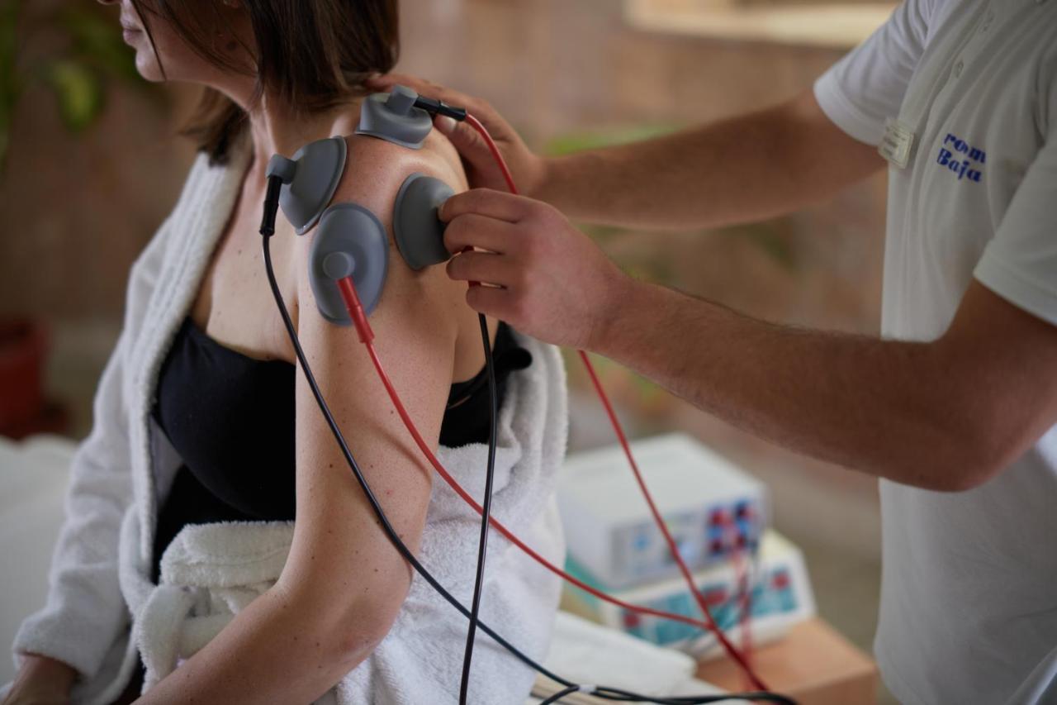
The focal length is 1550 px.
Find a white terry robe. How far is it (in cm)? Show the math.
Pixel: (225, 580)
Opposite edges: (72, 470), (558, 584)
Size in the image = √((558 - 72)² + (584 - 470)²) = 499 px
Actual size ≈ 38.0 cm
Distance from the camera = focal length · actual size / size in the image = 1550 · 38.0 / 499 = 118.0 cm
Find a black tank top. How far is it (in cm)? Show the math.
Pixel: (260, 428)
Opposite edges: (174, 447), (529, 361)
Size in the image = √((529 - 174)² + (447 - 361)²) = 365 px
Actual size ≈ 26.3 cm
Distance from the camera = focal length · actual size / size in the image = 1550 · 26.3 / 365 = 111.7 cm
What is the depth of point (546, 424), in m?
1.172
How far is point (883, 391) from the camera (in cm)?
94.4
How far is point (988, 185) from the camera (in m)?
1.005
